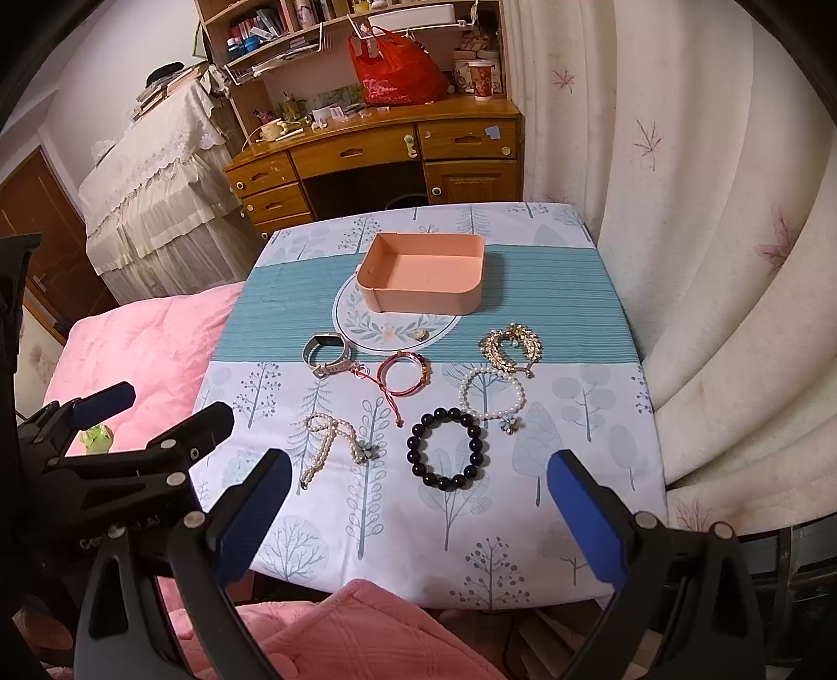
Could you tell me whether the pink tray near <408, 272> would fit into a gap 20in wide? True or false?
True
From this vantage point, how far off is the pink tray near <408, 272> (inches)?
19.4in
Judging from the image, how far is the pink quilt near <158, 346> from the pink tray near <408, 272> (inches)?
31.7in
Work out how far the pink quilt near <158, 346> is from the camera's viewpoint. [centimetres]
72.4cm
